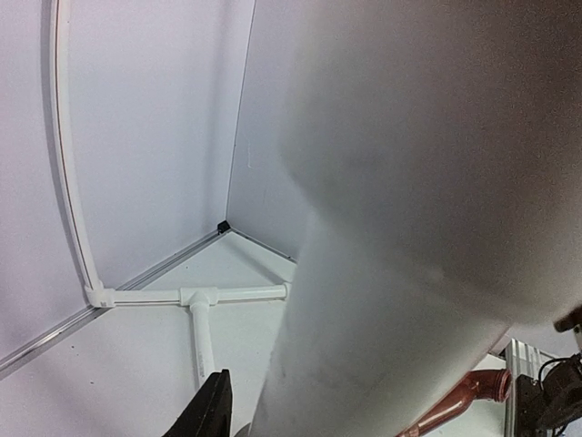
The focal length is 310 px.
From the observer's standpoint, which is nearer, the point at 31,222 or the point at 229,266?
the point at 31,222

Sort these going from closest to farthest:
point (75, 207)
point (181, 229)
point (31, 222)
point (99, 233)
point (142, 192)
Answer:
point (31, 222), point (75, 207), point (99, 233), point (142, 192), point (181, 229)

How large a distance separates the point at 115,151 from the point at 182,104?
0.16 metres

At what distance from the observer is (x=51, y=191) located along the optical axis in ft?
1.17

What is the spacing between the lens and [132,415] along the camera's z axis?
314 mm

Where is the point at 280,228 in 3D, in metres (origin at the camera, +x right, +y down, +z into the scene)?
(-0.006, 0.035, 0.726)

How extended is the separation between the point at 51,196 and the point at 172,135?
253mm

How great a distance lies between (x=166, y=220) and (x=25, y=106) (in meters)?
0.38

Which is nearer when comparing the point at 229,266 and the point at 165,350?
the point at 165,350

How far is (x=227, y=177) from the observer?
29.70 inches

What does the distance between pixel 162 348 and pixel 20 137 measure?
14.11 inches

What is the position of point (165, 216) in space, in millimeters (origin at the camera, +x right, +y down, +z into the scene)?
(-241, 7, 606)

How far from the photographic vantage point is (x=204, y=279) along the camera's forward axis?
1.798 ft

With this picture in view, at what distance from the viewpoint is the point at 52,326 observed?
393mm

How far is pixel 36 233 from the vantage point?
1.158 feet

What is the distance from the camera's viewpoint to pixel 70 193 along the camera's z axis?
377 mm

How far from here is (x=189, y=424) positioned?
60mm

